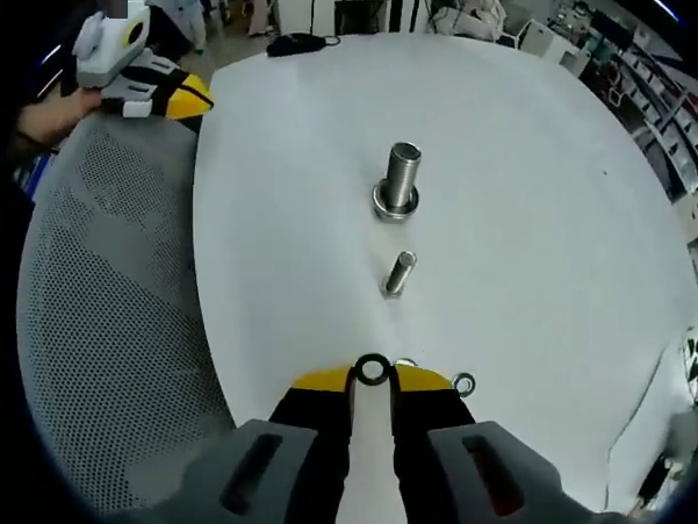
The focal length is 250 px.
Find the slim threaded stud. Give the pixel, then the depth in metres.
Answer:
(397, 274), 0.137 metres

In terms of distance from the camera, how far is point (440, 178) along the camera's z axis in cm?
21.2

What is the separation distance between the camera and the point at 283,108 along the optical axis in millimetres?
256

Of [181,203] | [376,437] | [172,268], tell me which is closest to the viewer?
[376,437]

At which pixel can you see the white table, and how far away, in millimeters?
[534,213], 199 millimeters

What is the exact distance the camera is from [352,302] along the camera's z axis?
176 mm

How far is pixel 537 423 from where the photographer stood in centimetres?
13.2

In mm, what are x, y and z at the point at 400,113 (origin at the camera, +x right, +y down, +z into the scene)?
(58, -176, 247)

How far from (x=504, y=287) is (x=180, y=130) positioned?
42.0cm

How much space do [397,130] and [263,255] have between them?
0.188 meters

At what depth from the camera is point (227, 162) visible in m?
0.228

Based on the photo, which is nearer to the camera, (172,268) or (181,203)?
(172,268)

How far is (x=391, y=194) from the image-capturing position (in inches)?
6.76

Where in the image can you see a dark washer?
(374,370)

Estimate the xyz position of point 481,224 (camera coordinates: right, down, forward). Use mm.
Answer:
(118, -33, 195)

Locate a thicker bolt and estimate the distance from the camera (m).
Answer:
(400,180), 0.153 m

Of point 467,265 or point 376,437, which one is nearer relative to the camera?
point 376,437

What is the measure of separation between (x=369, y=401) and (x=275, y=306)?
97 mm

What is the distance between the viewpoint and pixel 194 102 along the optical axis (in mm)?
167

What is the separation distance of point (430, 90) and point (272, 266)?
0.311 m

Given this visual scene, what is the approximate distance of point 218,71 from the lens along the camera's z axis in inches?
13.16
